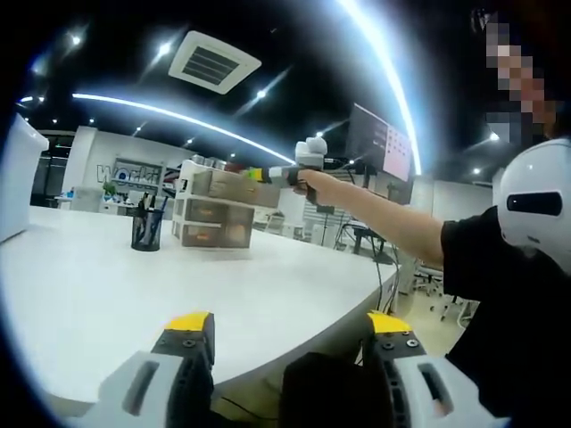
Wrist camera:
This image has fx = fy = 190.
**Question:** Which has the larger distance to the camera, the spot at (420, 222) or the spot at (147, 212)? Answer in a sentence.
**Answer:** The farther one is the spot at (147, 212).

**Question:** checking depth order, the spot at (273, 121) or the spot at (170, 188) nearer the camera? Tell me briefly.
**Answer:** The spot at (273, 121), it seems.

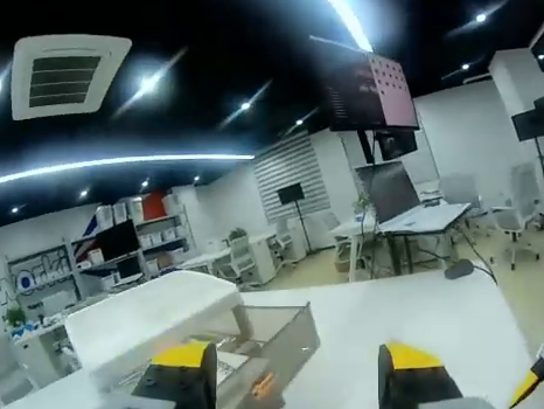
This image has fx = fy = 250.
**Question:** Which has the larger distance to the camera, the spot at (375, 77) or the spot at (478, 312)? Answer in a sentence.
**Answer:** The farther one is the spot at (375, 77).

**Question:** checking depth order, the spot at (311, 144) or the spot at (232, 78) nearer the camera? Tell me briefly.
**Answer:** The spot at (232, 78), it seems.

